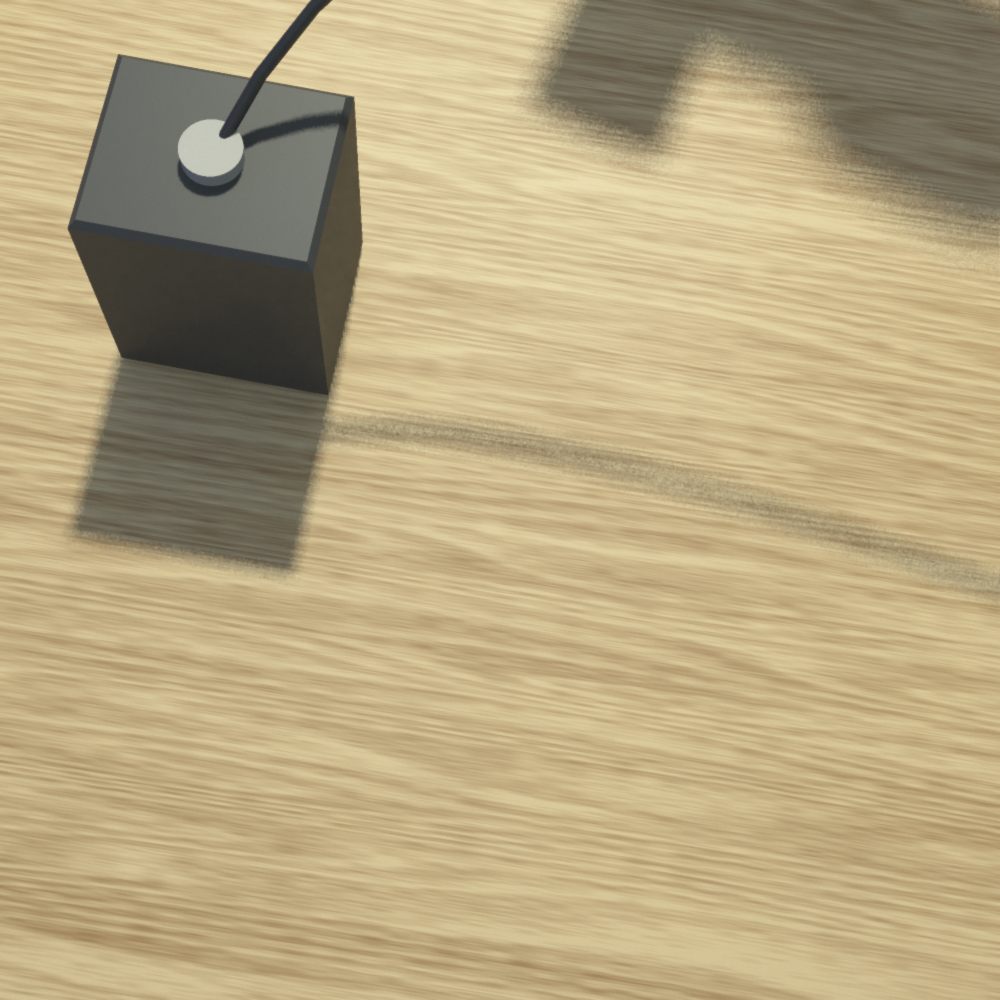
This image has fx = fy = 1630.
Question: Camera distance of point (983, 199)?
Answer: 55.0 centimeters.

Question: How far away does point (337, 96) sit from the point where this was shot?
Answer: 44.7 centimeters.

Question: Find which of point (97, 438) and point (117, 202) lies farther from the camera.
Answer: Point (97, 438).

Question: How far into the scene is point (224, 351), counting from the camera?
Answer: 49.4 centimeters.

